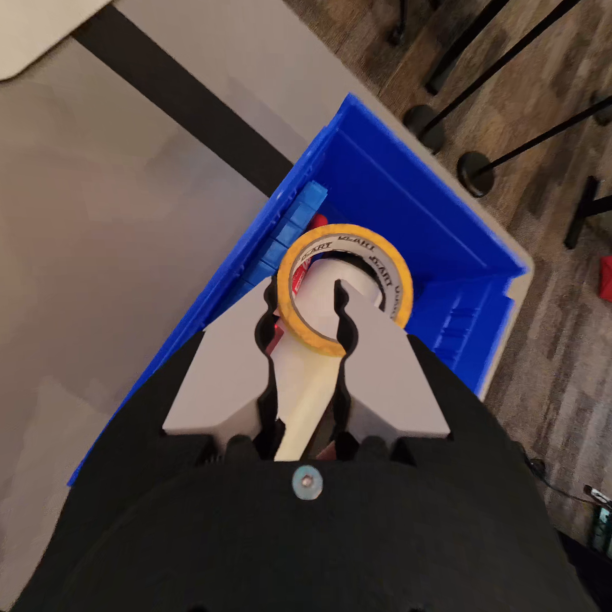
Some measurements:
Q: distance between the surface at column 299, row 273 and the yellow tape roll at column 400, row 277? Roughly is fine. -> 8cm
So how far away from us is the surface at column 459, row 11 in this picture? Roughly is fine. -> I'd estimate 140cm.
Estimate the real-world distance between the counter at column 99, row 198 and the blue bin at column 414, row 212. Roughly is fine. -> About 27cm apart.
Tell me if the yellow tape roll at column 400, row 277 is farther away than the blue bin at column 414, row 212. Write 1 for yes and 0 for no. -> 0
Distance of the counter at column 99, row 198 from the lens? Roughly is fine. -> The camera is 21cm from the counter at column 99, row 198.
